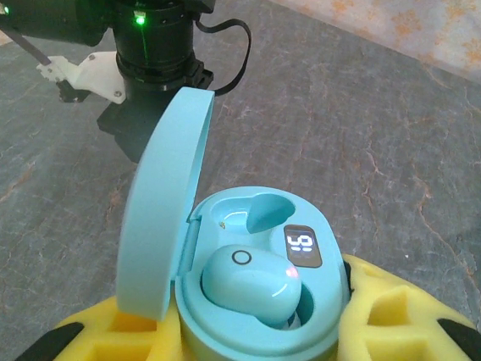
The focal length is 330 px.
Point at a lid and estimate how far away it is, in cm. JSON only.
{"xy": [162, 200], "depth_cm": 5.6}
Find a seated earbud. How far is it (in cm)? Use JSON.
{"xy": [251, 280], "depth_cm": 6.5}
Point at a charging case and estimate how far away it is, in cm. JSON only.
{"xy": [242, 340], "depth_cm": 6.0}
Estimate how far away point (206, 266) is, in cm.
7.0
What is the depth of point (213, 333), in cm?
6.1
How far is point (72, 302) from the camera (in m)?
0.273
